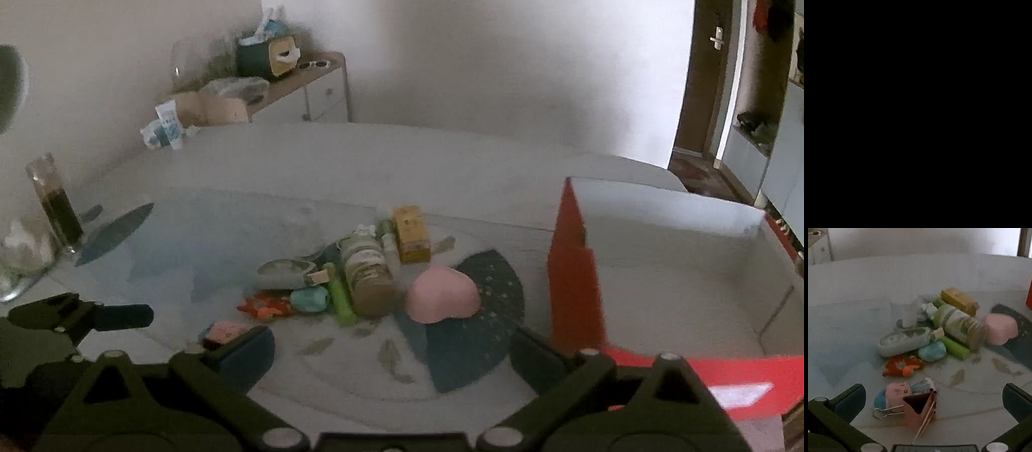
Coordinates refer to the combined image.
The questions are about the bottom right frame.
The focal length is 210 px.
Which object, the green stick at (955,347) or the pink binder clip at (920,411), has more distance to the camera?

the green stick

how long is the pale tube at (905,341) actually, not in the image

0.09 m

